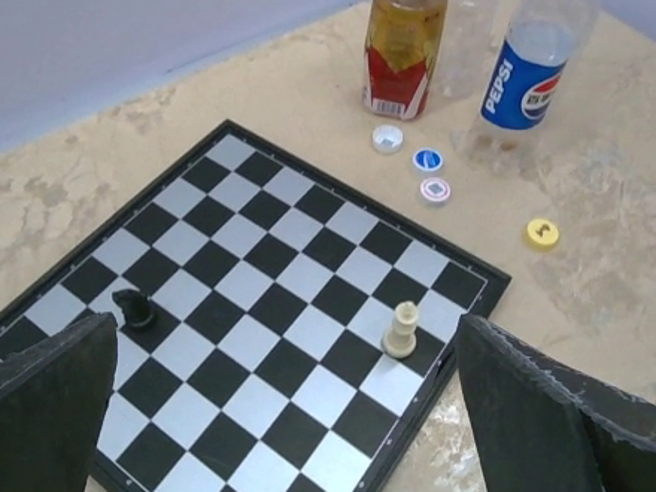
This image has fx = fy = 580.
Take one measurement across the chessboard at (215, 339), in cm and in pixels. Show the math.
Real span ~ 31.3 cm
Opposite edges: (73, 251), (401, 455)
Span in the image = sqrt((401 - 73)**2 + (455 - 251)**2) = 386 px
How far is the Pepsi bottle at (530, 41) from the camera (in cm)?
46.6
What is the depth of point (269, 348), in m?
0.445
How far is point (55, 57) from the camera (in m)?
0.593
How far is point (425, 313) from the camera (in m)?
0.466
